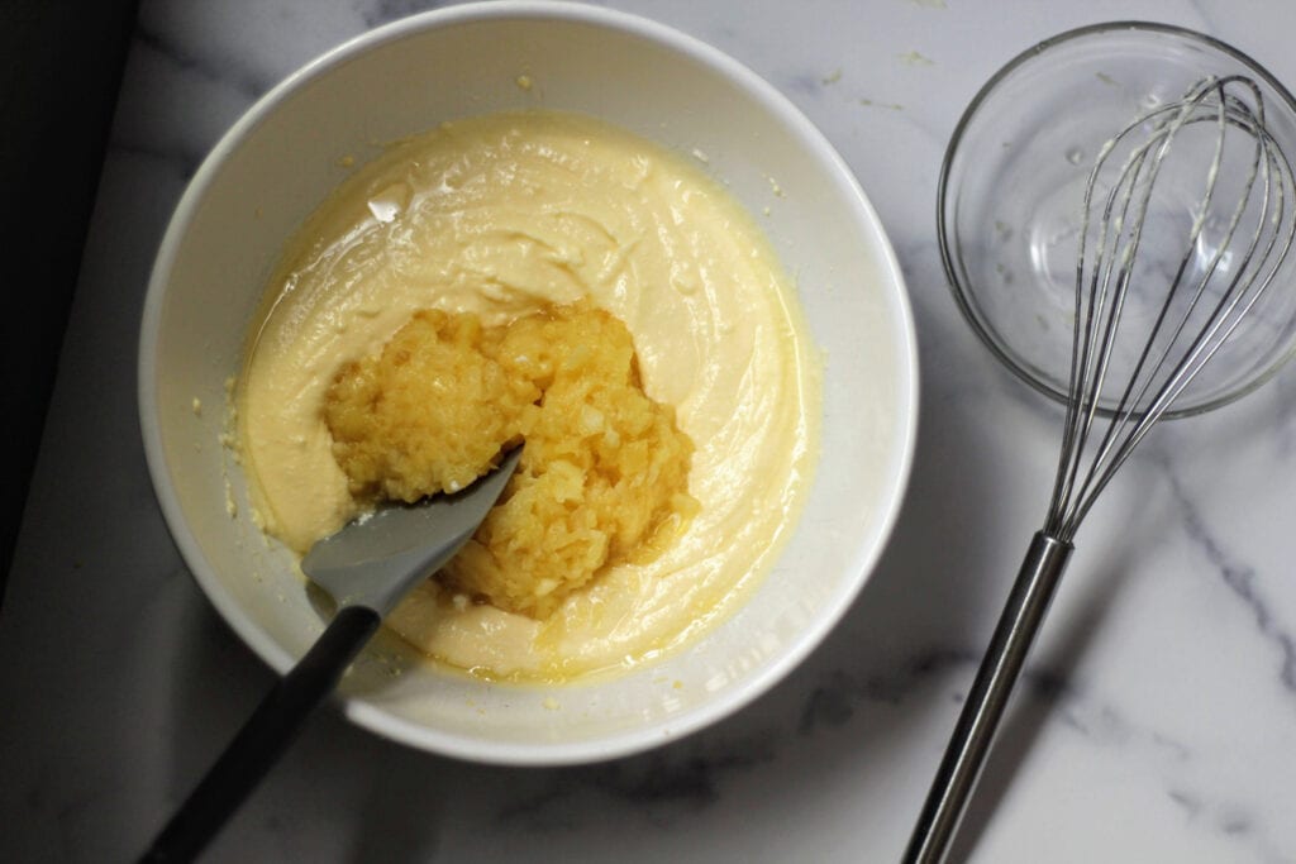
Give me the range from the camera to the gray spatula head at <400, 543>. (Unit: inches)
around 21.3 inches

Camera-to-crushed pineapple at <563, 430> range? (Unit: inches)
around 21.8 inches

So how far away from us is the creamy yellow batter at <510, 267> in this picture? (Unit: inches)
around 22.3 inches

The crushed pineapple at <563, 430> from the gray spatula head at <400, 543>, distance? (Unit: inches)
around 2.3 inches

What depth does the camera see the spot at pixel <543, 399> at? (Unit: inches)
around 22.0 inches

From the camera, how far is the spot at pixel <6, 592>? (Unit: inches)
around 22.6 inches

